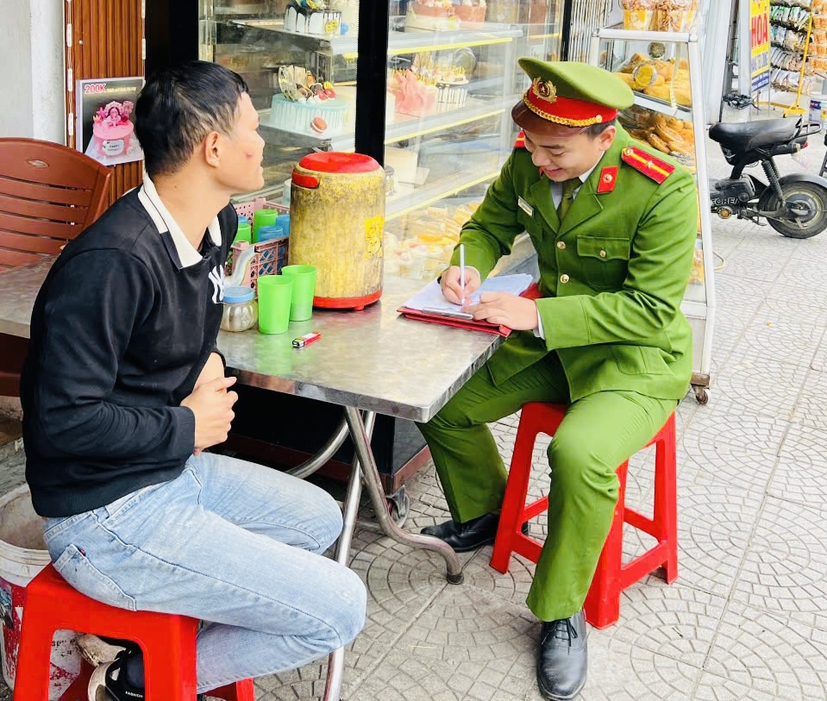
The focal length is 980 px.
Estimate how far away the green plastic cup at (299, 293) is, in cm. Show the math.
Opposite edges: (299, 264), (299, 321)
Real size: about 14.5 cm
Size in pixels = 321 - 264 = 57 px
Depth = focal length * real size / size in pixels = 980 * 14.5 / 57 = 249.3 cm
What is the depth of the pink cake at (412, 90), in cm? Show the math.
Opposite edges: (409, 68), (409, 116)
Real size: about 19.5 cm
Size in pixels = 116 - 68 = 48 px
Depth = focal length * real size / size in pixels = 980 * 19.5 / 48 = 398.1 cm
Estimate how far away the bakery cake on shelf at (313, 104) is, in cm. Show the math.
Opposite edges: (270, 104), (347, 104)
Real size: about 27.1 cm
Size in pixels = 347 - 270 = 77 px
Depth = focal length * real size / size in pixels = 980 * 27.1 / 77 = 344.9 cm
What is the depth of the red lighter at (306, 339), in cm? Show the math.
Opposite edges: (292, 345), (320, 334)
Real size: about 7.4 cm
Size in pixels = sqrt((320 - 292)^2 + (345 - 334)^2) = 30 px
Depth = focal length * real size / size in pixels = 980 * 7.4 / 30 = 241.7 cm
